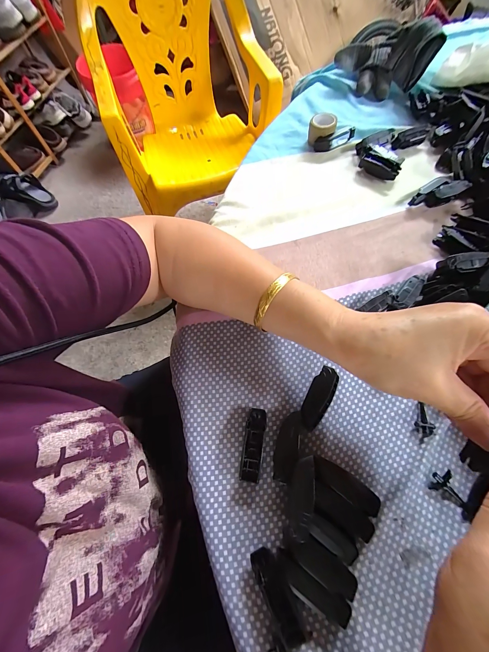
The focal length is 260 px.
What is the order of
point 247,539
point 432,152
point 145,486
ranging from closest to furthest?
point 247,539, point 145,486, point 432,152

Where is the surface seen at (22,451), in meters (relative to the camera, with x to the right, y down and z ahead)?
(-0.131, 0.074, 0.156)

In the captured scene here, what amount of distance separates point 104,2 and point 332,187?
4.161ft

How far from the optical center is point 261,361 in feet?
0.84

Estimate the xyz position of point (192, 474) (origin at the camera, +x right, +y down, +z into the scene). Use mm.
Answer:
(-45, 126, 226)

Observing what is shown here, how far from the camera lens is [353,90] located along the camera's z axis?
1.351ft

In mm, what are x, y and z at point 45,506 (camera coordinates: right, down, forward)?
(-121, 110, 161)

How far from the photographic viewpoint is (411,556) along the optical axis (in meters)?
0.20

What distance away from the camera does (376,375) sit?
0.16 meters

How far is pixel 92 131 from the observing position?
182.7 cm

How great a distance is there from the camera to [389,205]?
0.32m

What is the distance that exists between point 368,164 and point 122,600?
1.611 feet

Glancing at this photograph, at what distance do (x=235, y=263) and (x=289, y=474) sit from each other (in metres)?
0.17

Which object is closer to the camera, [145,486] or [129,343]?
[145,486]

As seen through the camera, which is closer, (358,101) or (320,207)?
(320,207)

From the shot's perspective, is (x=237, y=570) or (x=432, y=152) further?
(x=432, y=152)

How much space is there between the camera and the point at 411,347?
0.15m

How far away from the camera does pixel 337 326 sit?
170 millimetres

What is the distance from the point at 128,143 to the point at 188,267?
88.4 centimetres

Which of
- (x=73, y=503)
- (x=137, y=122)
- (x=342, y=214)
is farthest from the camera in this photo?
(x=137, y=122)

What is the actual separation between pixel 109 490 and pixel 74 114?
228.8 cm

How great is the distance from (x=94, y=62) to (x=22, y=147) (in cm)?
95.1

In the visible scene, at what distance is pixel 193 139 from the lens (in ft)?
3.63
